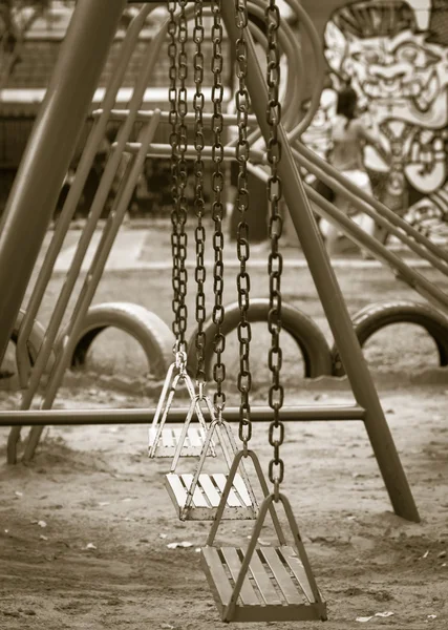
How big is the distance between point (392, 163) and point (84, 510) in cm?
2006

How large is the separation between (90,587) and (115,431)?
4.07 meters

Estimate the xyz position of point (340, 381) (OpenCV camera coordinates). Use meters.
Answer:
(0.66, 0.37, 11.08)

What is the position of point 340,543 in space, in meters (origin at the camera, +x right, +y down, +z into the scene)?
(0.39, 0.76, 6.54)

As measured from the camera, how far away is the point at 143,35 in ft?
127

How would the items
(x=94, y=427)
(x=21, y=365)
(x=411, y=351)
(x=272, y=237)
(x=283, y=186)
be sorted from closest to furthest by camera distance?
(x=272, y=237)
(x=283, y=186)
(x=21, y=365)
(x=94, y=427)
(x=411, y=351)

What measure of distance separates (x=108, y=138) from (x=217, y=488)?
1256 inches

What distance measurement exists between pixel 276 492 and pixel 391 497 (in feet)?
10.5

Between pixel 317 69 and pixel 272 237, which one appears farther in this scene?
pixel 317 69

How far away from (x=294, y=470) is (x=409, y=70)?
19.5 m

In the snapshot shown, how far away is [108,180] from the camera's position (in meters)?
7.72

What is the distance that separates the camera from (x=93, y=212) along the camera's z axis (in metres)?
7.75

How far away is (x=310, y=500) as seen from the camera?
751 centimetres

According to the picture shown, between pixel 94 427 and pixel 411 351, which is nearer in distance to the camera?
pixel 94 427

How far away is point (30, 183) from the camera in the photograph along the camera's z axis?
18.9ft

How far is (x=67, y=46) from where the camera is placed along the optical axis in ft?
18.9

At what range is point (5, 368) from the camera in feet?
38.5

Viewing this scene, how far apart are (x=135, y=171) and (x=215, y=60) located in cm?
321

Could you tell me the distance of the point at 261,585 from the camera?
4151 millimetres

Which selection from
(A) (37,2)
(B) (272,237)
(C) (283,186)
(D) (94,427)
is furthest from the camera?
(A) (37,2)

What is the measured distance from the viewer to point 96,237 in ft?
92.6

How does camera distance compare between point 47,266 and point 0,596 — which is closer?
point 0,596

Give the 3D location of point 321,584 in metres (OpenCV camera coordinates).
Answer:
(0.29, 0.79, 5.78)
